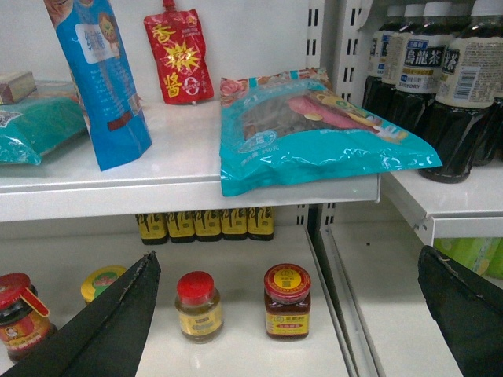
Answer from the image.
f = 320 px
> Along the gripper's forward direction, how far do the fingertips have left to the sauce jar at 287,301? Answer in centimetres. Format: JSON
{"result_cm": 23.9}
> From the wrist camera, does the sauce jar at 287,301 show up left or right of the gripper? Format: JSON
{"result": "right"}
